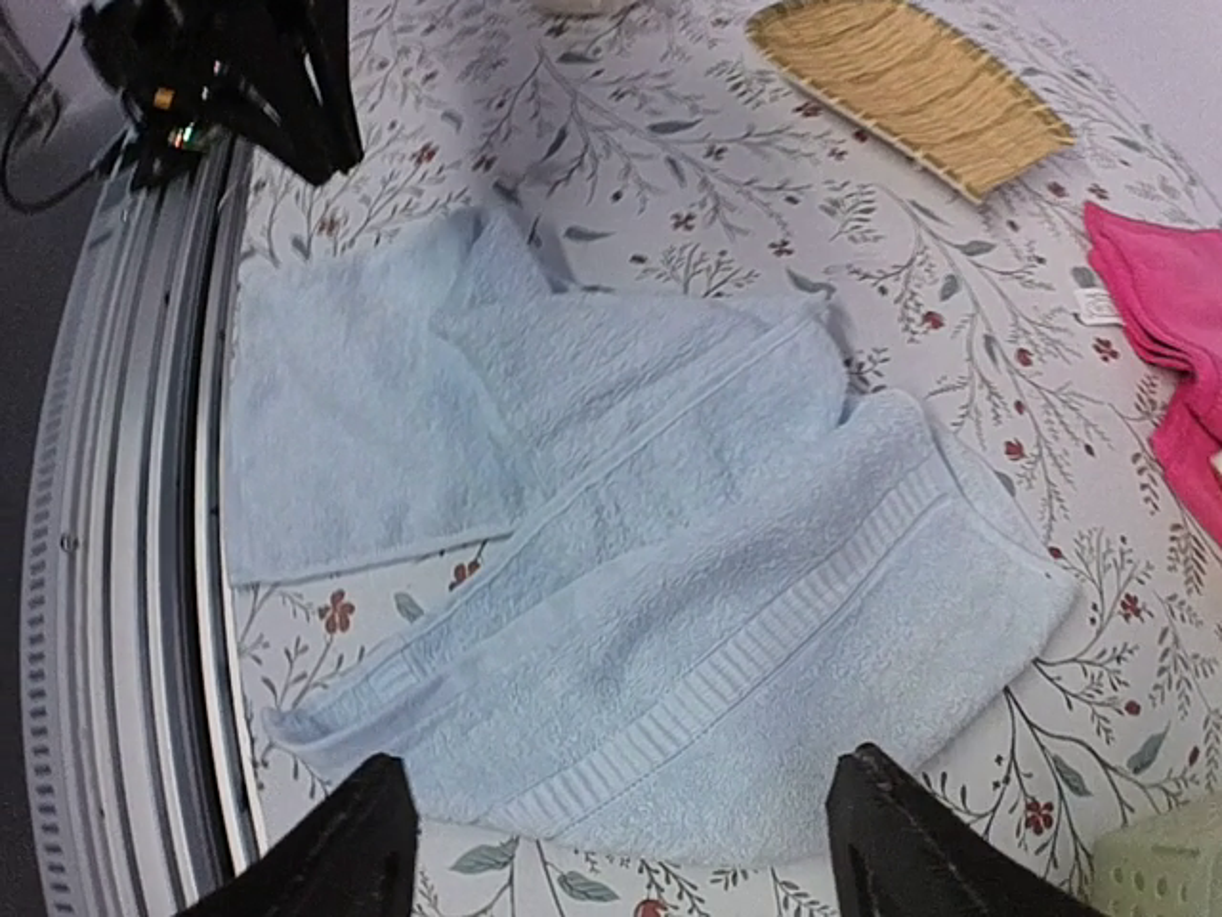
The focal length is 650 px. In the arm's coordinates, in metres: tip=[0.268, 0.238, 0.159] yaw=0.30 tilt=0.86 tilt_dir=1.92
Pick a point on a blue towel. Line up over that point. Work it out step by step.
Blue towel: at (749, 568)
Spot straight below the gripper: (648, 752)
Offset right in the image ≈ 0.044 m
Offset up in the image ≈ 0.070 m
Image right, in the arm's axes = (cos(yaw), sin(yaw)) = (cos(0.30), sin(0.30)) = (0.955, 0.296)
Image up, in the arm's axes = (-sin(yaw), cos(yaw)) = (-0.296, 0.955)
Move = offset right × image right + offset up × image up = 0.044 × (0.955, 0.296) + 0.070 × (-0.296, 0.955) = (0.021, 0.080) m
New position = tip + move = (0.268, 0.238) + (0.021, 0.080) = (0.289, 0.318) m
Distance to move = √(0.021² + 0.080²) = 0.083 m
Lined up already (within 0.02 m)? 0.083 ≥ 0.02, so no
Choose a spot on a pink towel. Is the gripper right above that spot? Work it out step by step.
Pink towel: at (1159, 272)
Spot straight below the gripper: (648, 752)
Offset right in the image ≈ 0.317 m
Offset up in the image ≈ 0.214 m
Image right, in the arm's axes = (cos(yaw), sin(yaw)) = (cos(0.30), sin(0.30)) = (0.955, 0.296)
Image up, in the arm's axes = (-sin(yaw), cos(yaw)) = (-0.296, 0.955)
Move = offset right × image right + offset up × image up = 0.317 × (0.955, 0.296) + 0.214 × (-0.296, 0.955) = (0.239, 0.298) m
New position = tip + move = (0.268, 0.238) + (0.239, 0.298) = (0.507, 0.536) m
Distance to move = √(0.239² + 0.298²) = 0.382 m
Lined up (within 0.02 m)? 0.382 ≥ 0.02, so no
